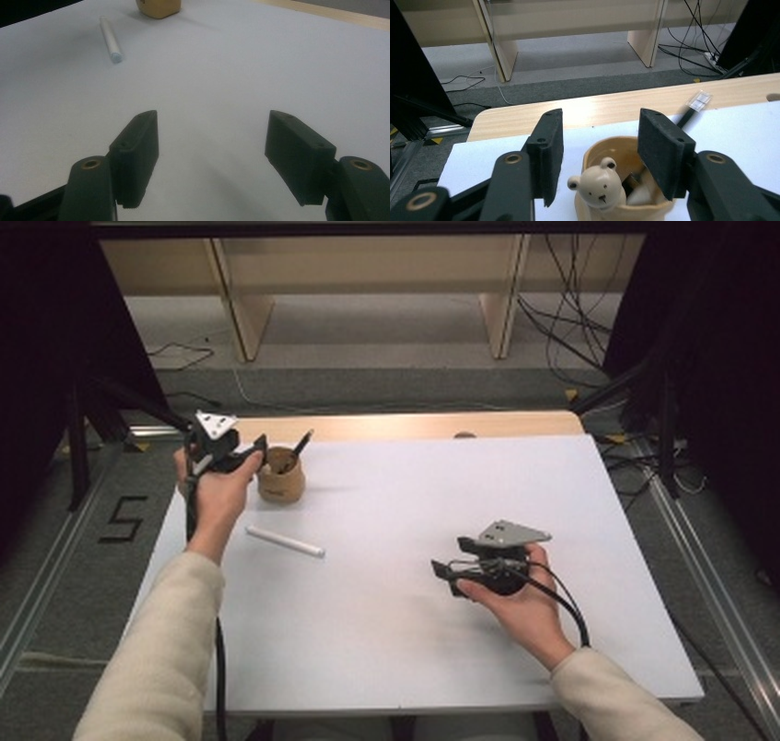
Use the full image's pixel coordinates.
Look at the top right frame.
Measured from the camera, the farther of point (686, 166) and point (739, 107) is point (739, 107).
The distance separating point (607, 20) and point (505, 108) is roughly 1250 millimeters.
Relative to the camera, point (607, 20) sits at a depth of 1401 millimeters.
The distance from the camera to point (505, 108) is 366 millimeters.
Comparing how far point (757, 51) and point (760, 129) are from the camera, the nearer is point (760, 129).
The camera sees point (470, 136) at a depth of 318 millimeters.
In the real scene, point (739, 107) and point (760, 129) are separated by 49 millimeters, point to point.
